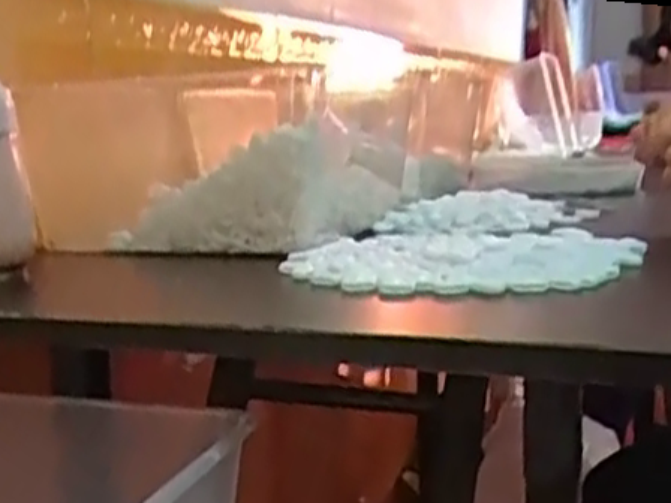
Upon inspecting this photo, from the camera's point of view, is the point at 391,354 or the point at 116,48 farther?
the point at 116,48

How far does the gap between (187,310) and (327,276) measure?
0.146 m

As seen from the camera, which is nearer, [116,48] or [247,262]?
[247,262]

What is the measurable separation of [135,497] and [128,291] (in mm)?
178

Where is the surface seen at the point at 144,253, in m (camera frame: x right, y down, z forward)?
(-0.158, 0.002, 0.781)

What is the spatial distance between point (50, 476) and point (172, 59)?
583mm

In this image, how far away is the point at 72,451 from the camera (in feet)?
2.134

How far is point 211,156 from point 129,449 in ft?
1.651

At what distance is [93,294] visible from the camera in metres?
0.771

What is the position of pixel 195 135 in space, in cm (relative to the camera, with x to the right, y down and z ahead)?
(-15.9, -13.2, 107.3)

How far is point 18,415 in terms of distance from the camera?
64.9 cm

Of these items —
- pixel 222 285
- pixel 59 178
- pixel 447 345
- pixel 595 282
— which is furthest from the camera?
pixel 59 178

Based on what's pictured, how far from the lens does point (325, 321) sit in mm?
612

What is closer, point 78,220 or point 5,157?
point 5,157

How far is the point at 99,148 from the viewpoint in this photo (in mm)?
994

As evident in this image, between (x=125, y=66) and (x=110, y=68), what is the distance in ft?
0.097

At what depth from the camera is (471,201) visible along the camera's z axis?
89.4cm

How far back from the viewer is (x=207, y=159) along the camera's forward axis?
108.6cm

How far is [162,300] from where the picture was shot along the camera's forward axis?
0.733 metres

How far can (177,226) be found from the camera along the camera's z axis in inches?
30.42

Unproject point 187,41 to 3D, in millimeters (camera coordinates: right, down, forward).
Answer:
(-178, -254, 1142)

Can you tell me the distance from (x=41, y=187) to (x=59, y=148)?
0.182ft

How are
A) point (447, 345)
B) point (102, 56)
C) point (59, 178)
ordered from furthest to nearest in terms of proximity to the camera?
1. point (102, 56)
2. point (59, 178)
3. point (447, 345)
